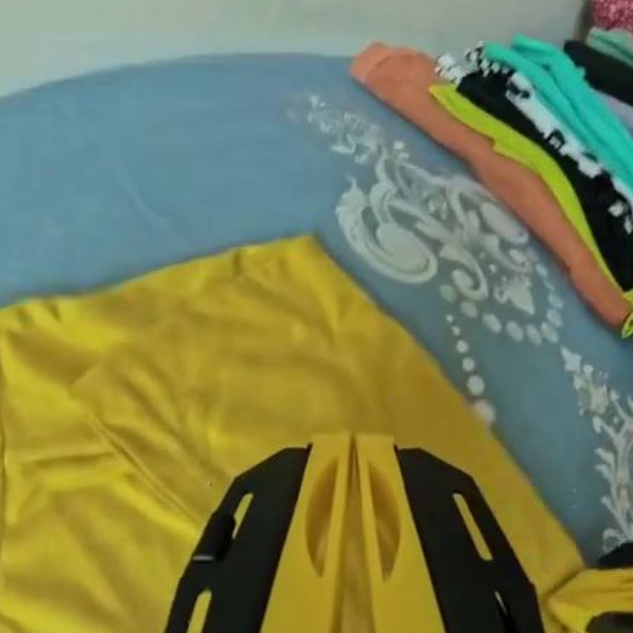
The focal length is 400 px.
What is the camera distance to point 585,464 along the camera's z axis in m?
0.258

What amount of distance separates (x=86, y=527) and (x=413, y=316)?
0.238 meters

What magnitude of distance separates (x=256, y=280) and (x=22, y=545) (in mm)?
190

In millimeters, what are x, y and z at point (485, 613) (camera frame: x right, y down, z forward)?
(31, 53, 55)

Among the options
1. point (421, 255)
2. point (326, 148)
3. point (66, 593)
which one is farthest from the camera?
point (326, 148)

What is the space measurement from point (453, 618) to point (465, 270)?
1.036ft

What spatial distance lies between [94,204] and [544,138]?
407mm

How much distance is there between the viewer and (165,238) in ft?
0.853

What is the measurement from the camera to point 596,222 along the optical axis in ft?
1.165

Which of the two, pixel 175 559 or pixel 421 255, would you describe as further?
pixel 421 255

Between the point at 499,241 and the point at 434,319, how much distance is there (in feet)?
0.535

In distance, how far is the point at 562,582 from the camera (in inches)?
7.04

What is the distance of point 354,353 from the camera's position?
240 mm

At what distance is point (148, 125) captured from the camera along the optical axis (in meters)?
0.338

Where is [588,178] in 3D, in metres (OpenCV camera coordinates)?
(0.261, -0.160, 0.350)

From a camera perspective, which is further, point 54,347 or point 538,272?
point 538,272

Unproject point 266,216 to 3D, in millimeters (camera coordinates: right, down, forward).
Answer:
(-36, -74, 298)

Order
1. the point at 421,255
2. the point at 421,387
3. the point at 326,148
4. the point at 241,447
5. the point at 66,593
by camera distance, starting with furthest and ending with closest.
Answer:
the point at 326,148 > the point at 421,255 > the point at 421,387 > the point at 241,447 > the point at 66,593

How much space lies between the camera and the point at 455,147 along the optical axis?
0.437 meters

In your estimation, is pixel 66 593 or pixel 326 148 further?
pixel 326 148

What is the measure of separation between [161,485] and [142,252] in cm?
14.9

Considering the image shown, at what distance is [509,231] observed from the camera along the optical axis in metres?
0.410

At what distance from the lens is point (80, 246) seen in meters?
0.239
